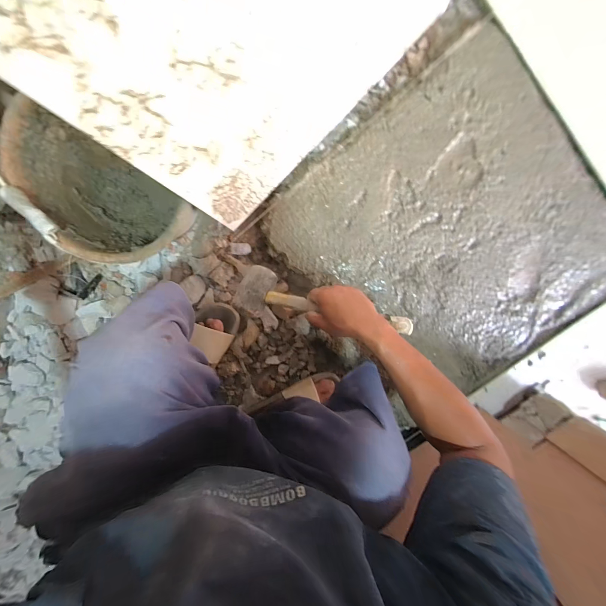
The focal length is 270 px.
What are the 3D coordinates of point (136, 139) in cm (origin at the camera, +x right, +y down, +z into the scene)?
(-16.3, -16.0, 26.3)

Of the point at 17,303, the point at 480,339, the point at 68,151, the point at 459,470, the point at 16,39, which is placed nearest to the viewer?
the point at 16,39

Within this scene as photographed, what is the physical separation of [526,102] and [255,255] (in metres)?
0.62

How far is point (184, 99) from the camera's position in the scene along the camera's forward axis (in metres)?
0.27

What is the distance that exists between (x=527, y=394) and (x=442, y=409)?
41.7 cm

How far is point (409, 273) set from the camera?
1.901 ft

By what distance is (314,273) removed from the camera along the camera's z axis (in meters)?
0.58

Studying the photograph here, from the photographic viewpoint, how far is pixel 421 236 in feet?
1.86

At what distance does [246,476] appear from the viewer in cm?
27.7

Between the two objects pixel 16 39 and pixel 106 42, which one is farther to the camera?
pixel 106 42

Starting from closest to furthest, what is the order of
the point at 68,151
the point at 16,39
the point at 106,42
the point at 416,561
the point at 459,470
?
the point at 16,39 → the point at 106,42 → the point at 416,561 → the point at 459,470 → the point at 68,151

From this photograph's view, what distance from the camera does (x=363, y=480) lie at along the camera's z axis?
0.938 ft

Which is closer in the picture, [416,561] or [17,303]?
[416,561]

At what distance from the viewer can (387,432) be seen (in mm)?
308

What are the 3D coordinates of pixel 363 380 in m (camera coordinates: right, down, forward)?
(0.086, 0.111, 0.382)

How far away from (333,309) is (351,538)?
25.2 cm

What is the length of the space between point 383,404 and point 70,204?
0.63 meters

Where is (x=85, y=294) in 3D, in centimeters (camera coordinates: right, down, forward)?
(-52.7, -2.0, 65.2)

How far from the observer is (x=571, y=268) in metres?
0.57

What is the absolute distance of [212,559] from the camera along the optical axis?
17.6 cm

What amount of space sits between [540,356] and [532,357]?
0.01 metres

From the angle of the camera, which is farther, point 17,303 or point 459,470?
point 17,303

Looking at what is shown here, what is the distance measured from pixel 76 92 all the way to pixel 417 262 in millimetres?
564
